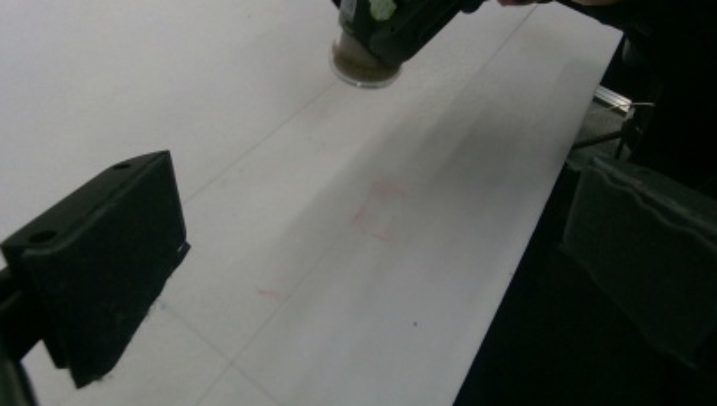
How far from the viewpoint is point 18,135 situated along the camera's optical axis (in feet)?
0.816

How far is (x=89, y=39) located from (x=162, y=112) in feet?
0.340

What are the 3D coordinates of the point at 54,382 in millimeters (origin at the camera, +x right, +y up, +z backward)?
(-145, -85, -179)

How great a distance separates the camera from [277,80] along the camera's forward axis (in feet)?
1.058

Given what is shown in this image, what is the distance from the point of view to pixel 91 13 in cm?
32.6

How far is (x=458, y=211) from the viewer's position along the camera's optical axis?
28.3 cm

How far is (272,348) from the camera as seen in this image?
207mm

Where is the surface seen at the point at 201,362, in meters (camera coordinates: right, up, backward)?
(-0.081, -0.082, -0.196)

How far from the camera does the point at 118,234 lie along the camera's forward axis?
2.61 inches

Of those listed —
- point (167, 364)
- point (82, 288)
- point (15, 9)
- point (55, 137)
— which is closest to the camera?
point (82, 288)

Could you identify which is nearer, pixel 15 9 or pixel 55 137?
pixel 55 137

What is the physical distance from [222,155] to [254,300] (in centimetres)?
11.0

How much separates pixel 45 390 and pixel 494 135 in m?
0.342

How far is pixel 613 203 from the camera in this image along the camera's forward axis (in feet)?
0.251

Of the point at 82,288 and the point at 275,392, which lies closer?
the point at 82,288

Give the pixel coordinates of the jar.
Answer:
[362, 64]

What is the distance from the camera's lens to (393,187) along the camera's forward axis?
28.4cm

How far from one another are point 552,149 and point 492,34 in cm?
16.7
